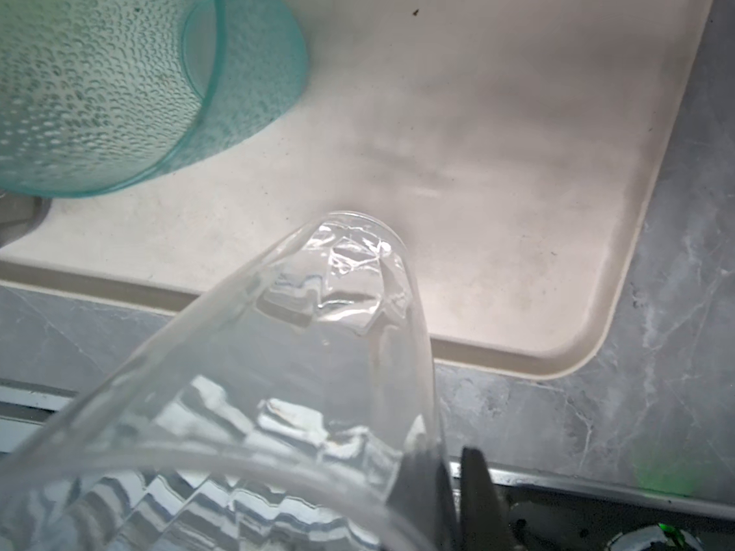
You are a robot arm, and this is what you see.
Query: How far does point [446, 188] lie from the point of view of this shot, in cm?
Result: 21.3 cm.
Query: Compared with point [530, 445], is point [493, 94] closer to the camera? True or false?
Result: True.
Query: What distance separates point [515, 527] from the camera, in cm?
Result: 26.9 cm.
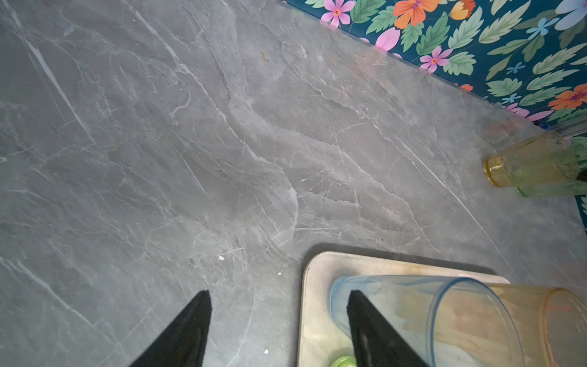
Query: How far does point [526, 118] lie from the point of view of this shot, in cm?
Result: 57.0 cm.
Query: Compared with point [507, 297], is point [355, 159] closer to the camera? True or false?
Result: False.
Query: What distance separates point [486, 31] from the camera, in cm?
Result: 39.5 cm.
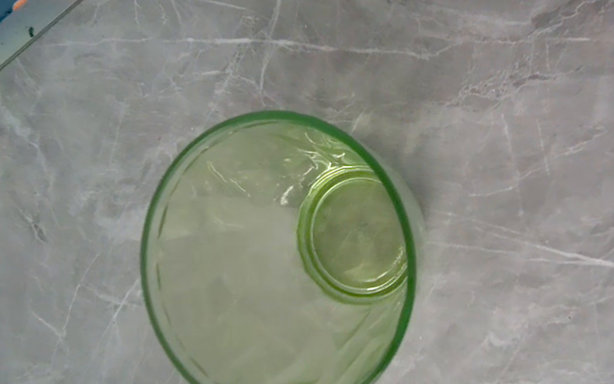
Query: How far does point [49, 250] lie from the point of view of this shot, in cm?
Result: 28.7 cm.
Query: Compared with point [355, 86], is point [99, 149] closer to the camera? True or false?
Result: False.
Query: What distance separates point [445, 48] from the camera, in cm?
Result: 19.7 cm.
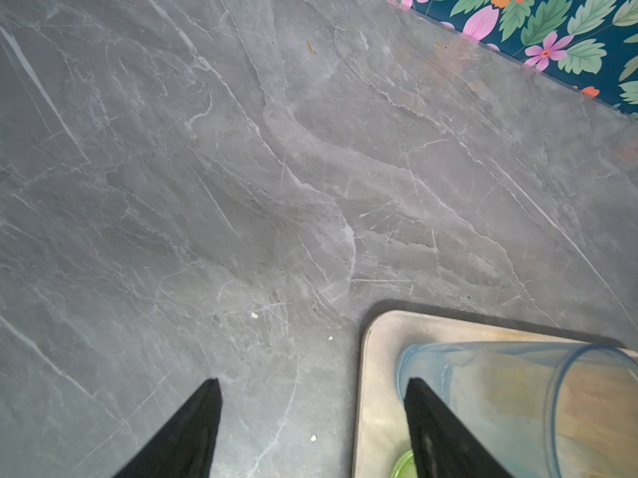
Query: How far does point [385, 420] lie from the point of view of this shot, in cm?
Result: 23.4 cm.
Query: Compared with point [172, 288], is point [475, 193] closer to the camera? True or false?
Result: False.
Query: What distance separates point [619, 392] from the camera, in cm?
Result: 14.5 cm.
